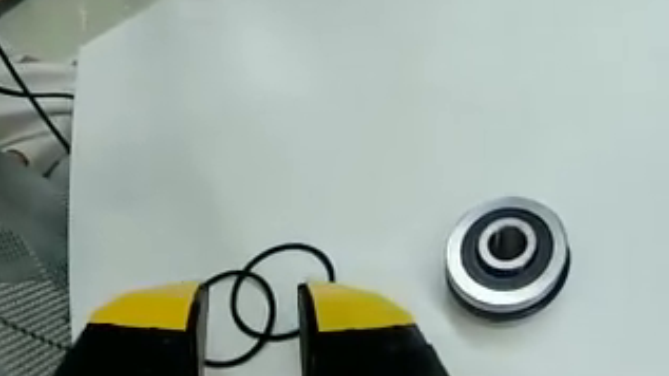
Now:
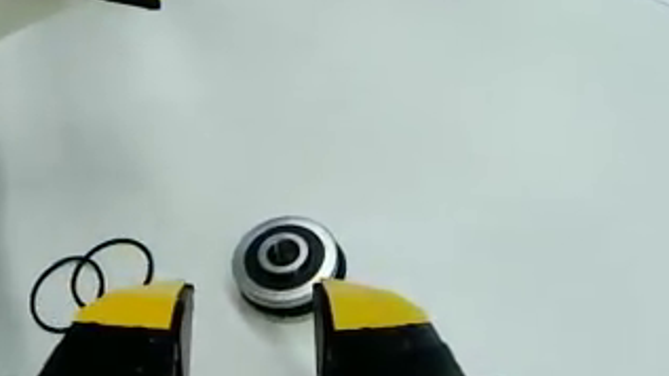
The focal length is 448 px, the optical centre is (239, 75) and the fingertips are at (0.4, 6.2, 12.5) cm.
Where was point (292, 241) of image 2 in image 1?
[516, 229]
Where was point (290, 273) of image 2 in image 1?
[517, 269]
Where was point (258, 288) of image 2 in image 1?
[476, 287]
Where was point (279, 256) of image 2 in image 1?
[501, 248]
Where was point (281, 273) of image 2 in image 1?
[507, 269]
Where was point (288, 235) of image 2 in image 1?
[510, 221]
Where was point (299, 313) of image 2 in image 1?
[526, 314]
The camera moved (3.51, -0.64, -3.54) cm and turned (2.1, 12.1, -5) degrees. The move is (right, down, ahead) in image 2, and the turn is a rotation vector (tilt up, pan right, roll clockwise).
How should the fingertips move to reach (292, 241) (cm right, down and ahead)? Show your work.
Same point in image 1: (516, 229)
Lens distortion: too large to triangulate
Depth by eye ≈ 16.6 cm
Right of the camera ≈ 2.1 cm
Down from the camera ≈ 6.5 cm
Offset = (right, down, depth) − fingertips = (2.1, 6.5, 16.6) − (0.4, 6.2, 12.5) = (1.7, 0.3, 4.1) cm
If I closed now, would that point be between the fingertips? no
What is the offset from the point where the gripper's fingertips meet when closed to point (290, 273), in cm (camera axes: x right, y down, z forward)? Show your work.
Same point in image 1: (517, 269)
Lens distortion: too large to triangulate
Depth by eye ≈ 15.3 cm
Right of the camera ≈ 1.9 cm
Down from the camera ≈ 7.3 cm
Offset = (right, down, depth) − fingertips = (1.9, 7.3, 15.3) − (0.4, 6.2, 12.5) = (1.5, 1.1, 2.8) cm
If I closed now, would that point be between the fingertips? no
